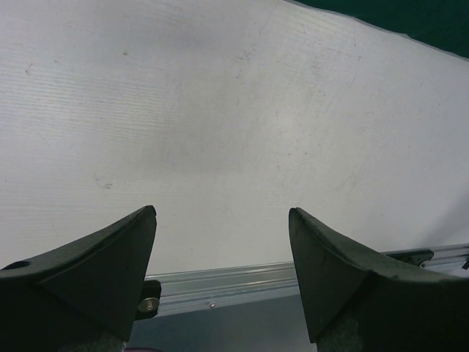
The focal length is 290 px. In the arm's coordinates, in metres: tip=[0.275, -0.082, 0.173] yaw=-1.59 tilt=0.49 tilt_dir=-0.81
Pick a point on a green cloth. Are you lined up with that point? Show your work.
Green cloth: pixel (437, 23)
Spot straight below the gripper: (171, 116)
Gap right in the image ≈ 0.272 m
Gap up in the image ≈ 0.078 m
Image right, in the arm's axes = (cos(yaw), sin(yaw)) = (cos(-1.59), sin(-1.59)) = (-0.019, -1.000)
Image up, in the arm's axes = (-sin(yaw), cos(yaw)) = (1.000, -0.019)
Move = gap right * image right + gap up * image up = 0.272 * (-0.019, -1.000) + 0.078 * (1.000, -0.019) = (0.073, -0.273) m
New position = tip + move = (0.275, -0.082) + (0.073, -0.273) = (0.348, -0.355) m
Distance to move = sqrt(0.073^2 + (-0.273)^2) = 0.283 m
Lined up (within 0.02 m)? 0.283 >= 0.02, so no
